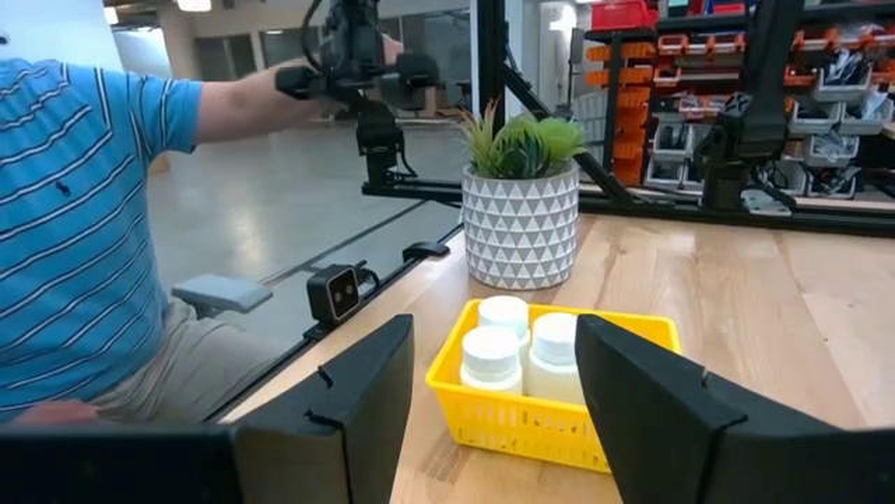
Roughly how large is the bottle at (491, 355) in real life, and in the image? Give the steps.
True size ≈ 4.0 cm
Opposite edges: (491, 326), (491, 389)
Size in the image = 389 − 326 = 63 px
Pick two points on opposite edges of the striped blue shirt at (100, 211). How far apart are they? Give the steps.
True size ≈ 36.0 cm
Opposite edges: (100, 70), (100, 392)
Size in the image = 392 − 70 = 322 px
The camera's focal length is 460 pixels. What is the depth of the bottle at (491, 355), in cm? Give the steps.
Distance = focal length × true size / size in the image = 460 × 4.0 / 63 = 29.2 cm
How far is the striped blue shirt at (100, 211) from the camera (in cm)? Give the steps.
Distance = focal length × true size / size in the image = 460 × 36.0 / 322 = 51.4 cm
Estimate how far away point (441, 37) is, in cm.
415.1
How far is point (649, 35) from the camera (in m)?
2.494
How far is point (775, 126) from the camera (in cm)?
60.5
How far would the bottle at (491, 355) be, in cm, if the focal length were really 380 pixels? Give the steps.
Distance = focal length × true size / size in the image = 380 × 4.0 / 63 = 24.1 cm
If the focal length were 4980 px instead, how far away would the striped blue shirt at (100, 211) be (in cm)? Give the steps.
Distance = focal length × true size / size in the image = 4980 × 36.0 / 322 = 556.8 cm
